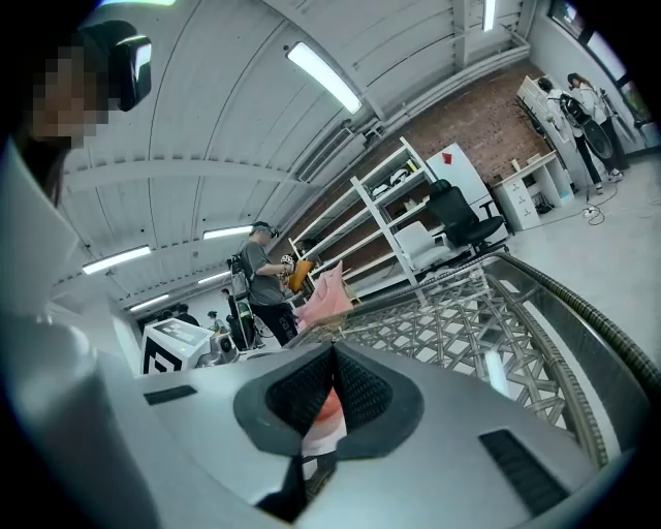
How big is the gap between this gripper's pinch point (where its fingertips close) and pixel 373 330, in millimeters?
254

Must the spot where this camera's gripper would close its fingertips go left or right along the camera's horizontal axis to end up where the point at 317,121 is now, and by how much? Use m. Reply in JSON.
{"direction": "left", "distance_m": 0.222}

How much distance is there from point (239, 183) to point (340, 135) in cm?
187.8

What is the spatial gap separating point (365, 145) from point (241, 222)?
124.75 inches

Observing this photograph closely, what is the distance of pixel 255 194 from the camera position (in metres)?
2.77

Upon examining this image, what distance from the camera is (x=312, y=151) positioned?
2.33 m

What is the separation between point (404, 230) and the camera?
7.024ft

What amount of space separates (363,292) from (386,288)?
0.47 metres

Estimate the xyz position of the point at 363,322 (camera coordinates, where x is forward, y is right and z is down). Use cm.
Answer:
(38.9, 7.9, 15.1)

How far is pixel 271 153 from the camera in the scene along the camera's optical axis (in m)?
2.07

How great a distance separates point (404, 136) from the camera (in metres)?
2.26

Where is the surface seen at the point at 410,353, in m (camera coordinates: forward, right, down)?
(0.189, 0.110, 0.125)

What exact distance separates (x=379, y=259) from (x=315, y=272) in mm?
1478

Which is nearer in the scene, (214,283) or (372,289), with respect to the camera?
(372,289)

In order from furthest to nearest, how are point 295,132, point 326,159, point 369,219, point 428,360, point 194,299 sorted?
point 194,299 → point 369,219 → point 326,159 → point 295,132 → point 428,360

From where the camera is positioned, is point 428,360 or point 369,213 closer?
point 428,360

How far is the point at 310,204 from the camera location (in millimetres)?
3707

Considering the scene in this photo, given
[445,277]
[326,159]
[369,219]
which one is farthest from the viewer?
[369,219]

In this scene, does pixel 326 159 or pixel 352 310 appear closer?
pixel 352 310

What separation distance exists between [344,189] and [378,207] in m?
1.08

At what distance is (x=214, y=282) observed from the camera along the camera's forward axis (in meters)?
4.58

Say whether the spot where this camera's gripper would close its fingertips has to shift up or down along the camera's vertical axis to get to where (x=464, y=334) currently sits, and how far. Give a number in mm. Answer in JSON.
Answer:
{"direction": "down", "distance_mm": 38}

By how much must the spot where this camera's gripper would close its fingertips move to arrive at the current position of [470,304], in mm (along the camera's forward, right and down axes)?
(96, 233, 11)

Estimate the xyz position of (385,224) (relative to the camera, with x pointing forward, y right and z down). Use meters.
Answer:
(2.315, 0.827, -0.630)

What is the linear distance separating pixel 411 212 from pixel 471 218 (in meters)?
0.83

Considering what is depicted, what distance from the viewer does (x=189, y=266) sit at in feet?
11.35

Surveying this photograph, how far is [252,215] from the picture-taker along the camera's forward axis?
3328mm
